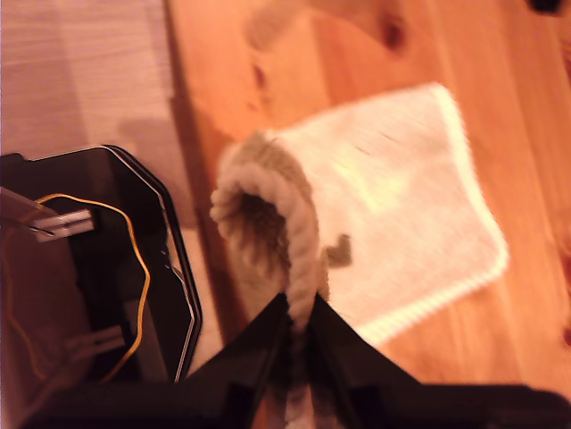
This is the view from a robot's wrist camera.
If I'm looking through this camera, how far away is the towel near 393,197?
273 mm
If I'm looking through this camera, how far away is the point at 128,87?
1015 mm
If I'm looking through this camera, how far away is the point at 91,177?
857 mm
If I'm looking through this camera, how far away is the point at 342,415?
78 mm
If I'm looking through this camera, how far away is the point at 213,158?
255 mm
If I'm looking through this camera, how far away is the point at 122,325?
831 mm
